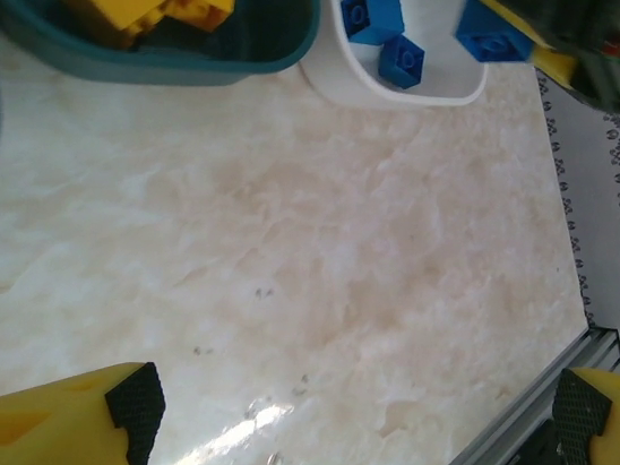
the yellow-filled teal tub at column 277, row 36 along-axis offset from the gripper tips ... 24.3 cm
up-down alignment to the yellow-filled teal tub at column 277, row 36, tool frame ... Up: 5.6 cm
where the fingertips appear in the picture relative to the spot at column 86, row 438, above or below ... Above
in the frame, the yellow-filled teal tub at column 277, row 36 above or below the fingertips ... Above
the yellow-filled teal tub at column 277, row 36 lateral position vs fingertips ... Left: 5.3 cm
